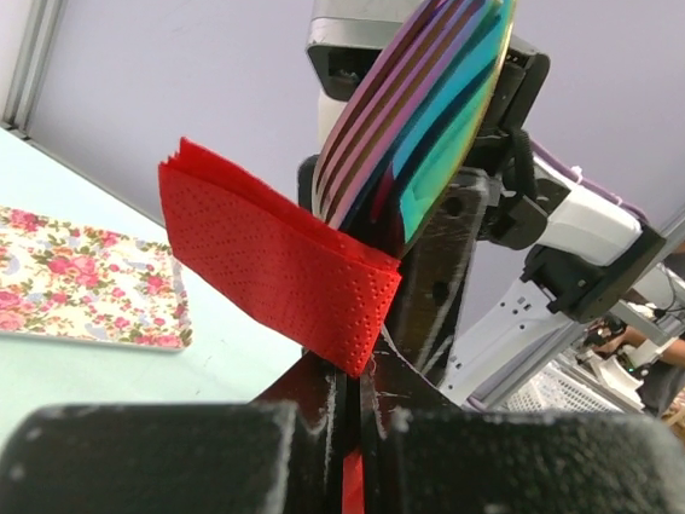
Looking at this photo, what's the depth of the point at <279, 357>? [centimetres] 72.5 cm
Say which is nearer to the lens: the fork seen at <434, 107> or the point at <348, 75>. the fork seen at <434, 107>
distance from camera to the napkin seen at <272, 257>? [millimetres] 95 mm
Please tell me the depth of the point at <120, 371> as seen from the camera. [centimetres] 55.0 cm
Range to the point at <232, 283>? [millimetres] 102 mm
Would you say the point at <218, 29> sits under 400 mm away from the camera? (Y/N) N
